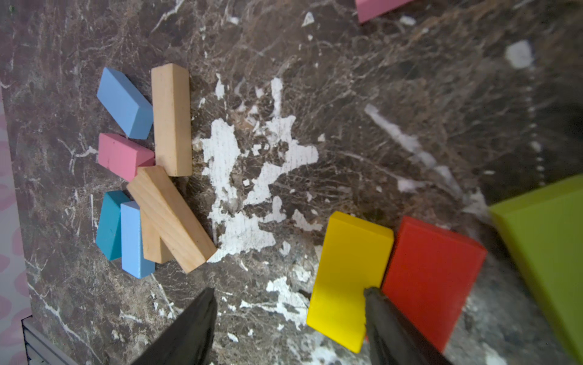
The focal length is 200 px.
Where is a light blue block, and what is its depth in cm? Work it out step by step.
Pixel: (126, 104)
Endpoints: (102, 73), (149, 133)
Size in the image = √((149 - 102)² + (133 - 73)²) = 76 px
True size ≈ 6.6 cm
Depth = focal length × true size / size in the image = 200 × 6.6 / 76 = 17.4 cm
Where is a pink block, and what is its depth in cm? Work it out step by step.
Pixel: (122, 155)
Endpoints: (115, 173), (130, 141)
Size in the image = √((130 - 115)² + (173 - 141)²) = 35 px
True size ≈ 3.3 cm
Depth = focal length × true size / size in the image = 200 × 3.3 / 35 = 18.9 cm
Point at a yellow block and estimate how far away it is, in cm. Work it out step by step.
Pixel: (357, 241)
Endpoints: (328, 337), (364, 220)
Size in the image = √((364 - 328)² + (337 - 220)²) = 122 px
True size ≈ 6.2 cm
Depth = focal length × true size / size in the image = 200 × 6.2 / 122 = 10.2 cm
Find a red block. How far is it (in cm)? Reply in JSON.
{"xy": [438, 259], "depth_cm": 8.6}
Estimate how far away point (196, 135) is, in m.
0.159
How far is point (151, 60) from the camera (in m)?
0.175
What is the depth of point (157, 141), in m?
0.156
